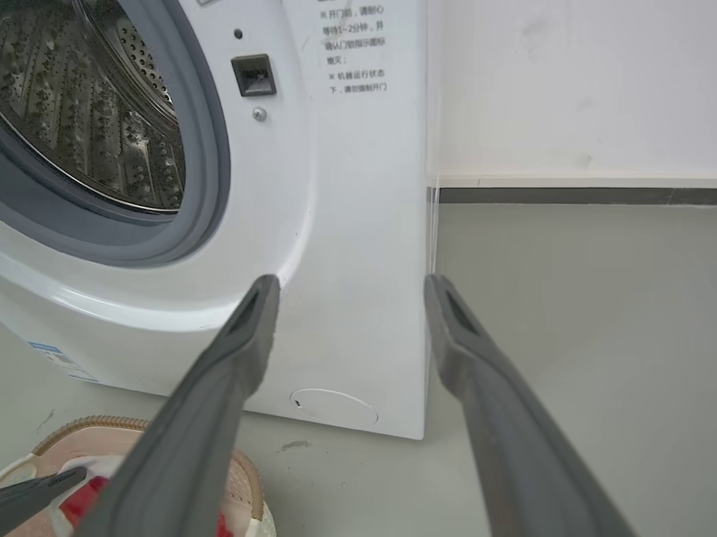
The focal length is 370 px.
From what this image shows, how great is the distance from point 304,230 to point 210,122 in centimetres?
9.5

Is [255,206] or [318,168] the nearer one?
[318,168]

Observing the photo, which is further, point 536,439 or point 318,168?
point 318,168

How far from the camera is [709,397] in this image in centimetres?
51.1

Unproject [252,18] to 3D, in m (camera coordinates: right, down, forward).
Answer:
(-0.057, -0.134, 0.191)

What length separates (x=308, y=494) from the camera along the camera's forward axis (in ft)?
1.605

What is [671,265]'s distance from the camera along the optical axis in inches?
27.06

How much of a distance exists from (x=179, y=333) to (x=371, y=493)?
0.319m

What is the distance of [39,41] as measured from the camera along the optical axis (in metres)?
0.508

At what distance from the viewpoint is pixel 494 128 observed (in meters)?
0.778

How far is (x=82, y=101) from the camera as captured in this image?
1.879ft

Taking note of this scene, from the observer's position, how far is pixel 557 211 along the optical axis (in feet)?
2.747

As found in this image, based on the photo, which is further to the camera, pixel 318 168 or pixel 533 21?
pixel 533 21

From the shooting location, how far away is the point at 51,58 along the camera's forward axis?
529mm

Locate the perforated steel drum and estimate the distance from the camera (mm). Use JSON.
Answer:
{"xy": [80, 112], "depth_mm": 566}

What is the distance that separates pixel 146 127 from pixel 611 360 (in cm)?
86.3

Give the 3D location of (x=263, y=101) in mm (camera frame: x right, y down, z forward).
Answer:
(-59, -104, 223)

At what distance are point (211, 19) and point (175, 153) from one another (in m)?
0.503
